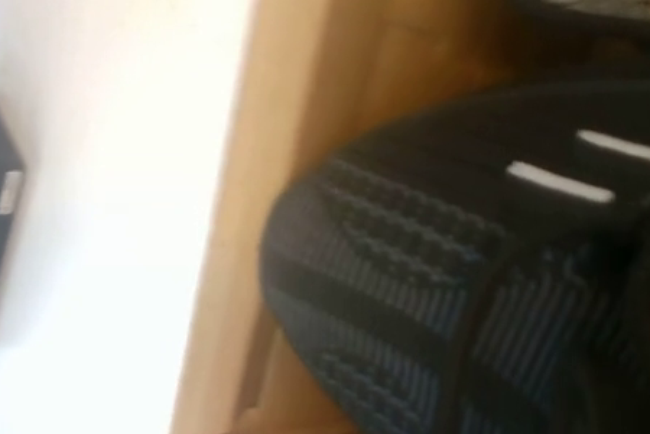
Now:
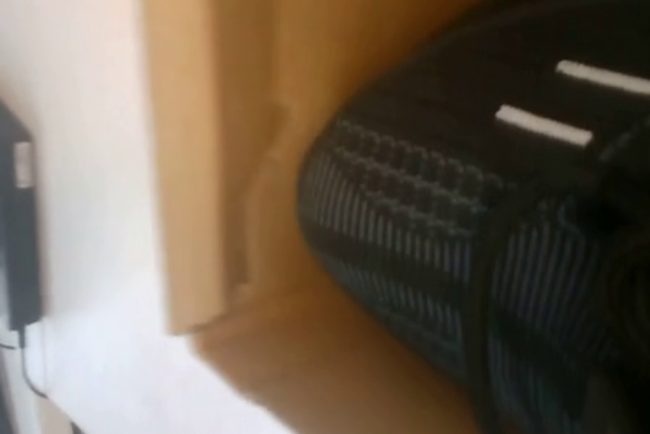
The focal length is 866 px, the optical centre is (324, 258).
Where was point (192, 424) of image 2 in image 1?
out of view
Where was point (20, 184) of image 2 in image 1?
[1, 210]
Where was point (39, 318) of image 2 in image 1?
out of view
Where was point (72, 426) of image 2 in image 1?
out of view
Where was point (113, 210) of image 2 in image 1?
[90, 261]
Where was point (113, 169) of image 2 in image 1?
[102, 222]
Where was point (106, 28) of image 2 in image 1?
[136, 90]
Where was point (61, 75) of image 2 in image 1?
[75, 119]
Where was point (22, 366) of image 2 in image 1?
out of view
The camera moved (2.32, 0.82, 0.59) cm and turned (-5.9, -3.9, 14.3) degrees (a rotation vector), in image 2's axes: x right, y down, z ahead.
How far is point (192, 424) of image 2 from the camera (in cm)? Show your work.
In image 1: out of view, so can't triangulate
Depth by eye ~ 59.0 cm
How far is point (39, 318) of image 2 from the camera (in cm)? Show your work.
In image 1: out of view, so can't triangulate
Depth by eye ~ 81.2 cm
